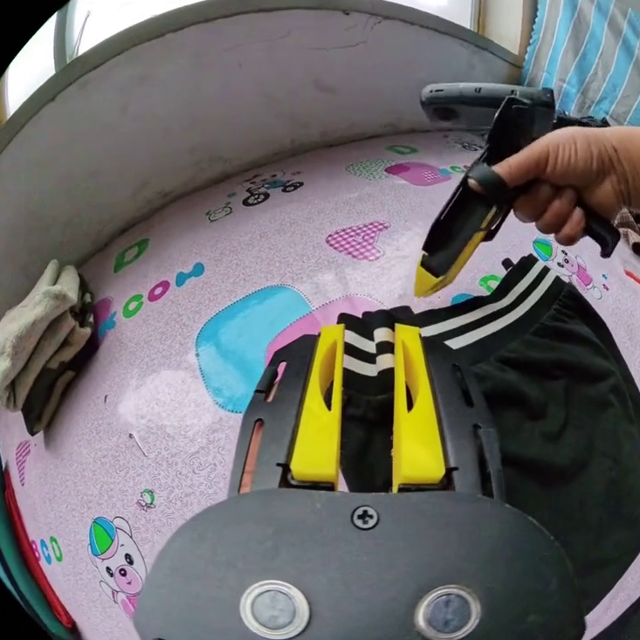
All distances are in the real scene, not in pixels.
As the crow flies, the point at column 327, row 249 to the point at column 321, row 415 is 30.9 centimeters.
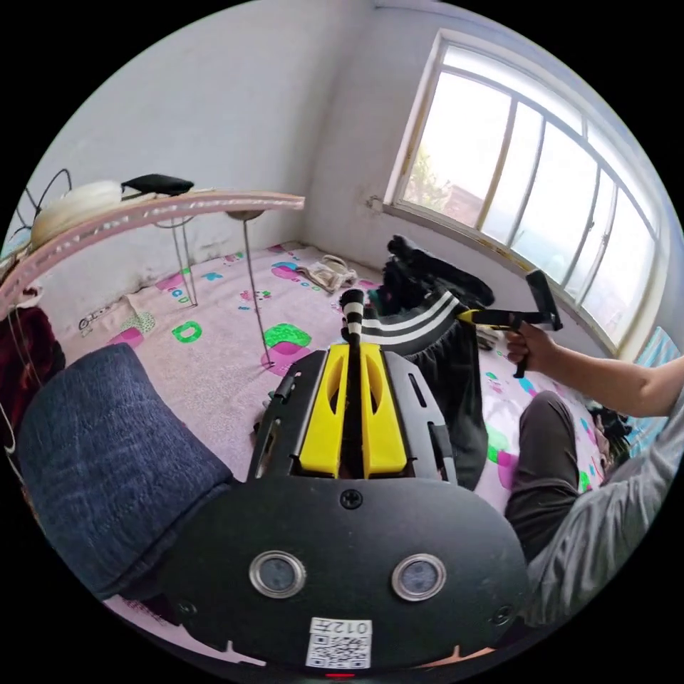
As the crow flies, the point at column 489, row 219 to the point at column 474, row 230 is 20.5 centimeters.
